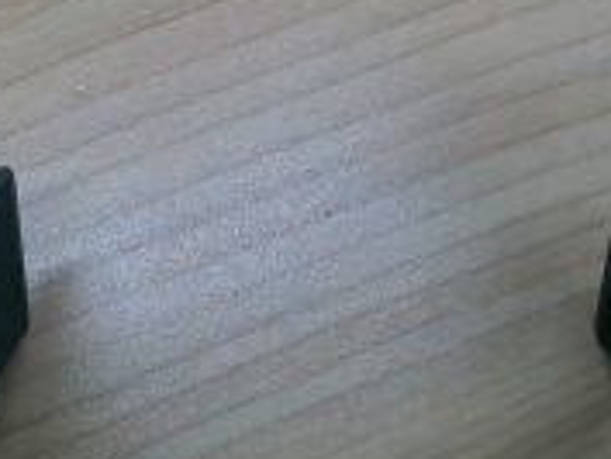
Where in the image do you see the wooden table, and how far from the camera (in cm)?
(201, 18), 12.4 cm

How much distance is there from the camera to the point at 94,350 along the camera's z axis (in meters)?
0.101

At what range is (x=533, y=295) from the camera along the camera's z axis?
109mm

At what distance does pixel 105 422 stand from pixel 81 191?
3.4 cm

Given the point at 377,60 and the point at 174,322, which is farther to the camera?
the point at 377,60

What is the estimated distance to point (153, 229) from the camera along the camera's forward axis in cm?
10.8

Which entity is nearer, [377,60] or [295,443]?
[295,443]

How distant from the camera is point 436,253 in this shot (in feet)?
0.364

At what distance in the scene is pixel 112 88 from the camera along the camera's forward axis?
0.117 meters

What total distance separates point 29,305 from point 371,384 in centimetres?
4.8

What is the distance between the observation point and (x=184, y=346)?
102mm

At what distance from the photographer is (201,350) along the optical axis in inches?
4.03

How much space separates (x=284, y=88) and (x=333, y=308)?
1.47 inches

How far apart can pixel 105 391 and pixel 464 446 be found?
47 millimetres

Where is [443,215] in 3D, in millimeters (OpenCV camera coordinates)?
(20, -2, 113)

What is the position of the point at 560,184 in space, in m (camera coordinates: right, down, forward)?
(0.039, -0.007, 0.117)

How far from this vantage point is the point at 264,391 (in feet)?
0.331
